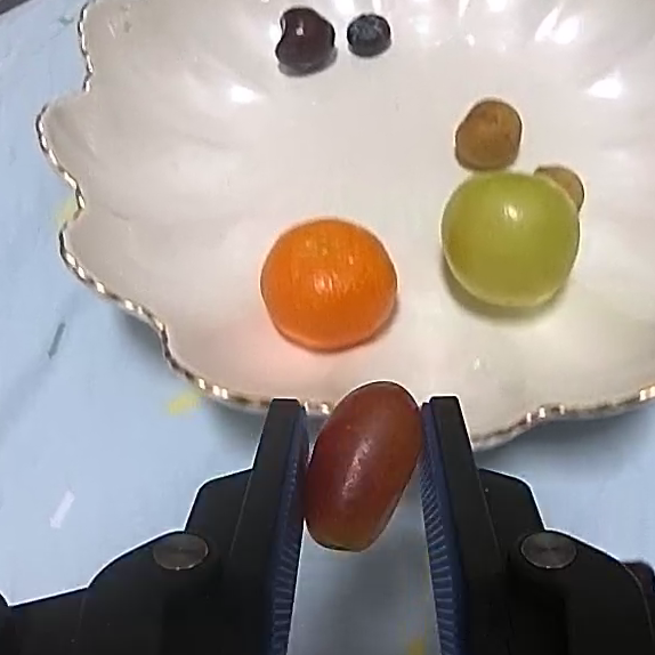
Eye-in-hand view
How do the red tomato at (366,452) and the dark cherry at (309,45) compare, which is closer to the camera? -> red tomato
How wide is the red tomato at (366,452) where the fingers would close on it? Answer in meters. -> 0.017
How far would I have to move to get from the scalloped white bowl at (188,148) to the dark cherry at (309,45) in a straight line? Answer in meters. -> 0.075
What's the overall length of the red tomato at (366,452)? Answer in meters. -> 0.031
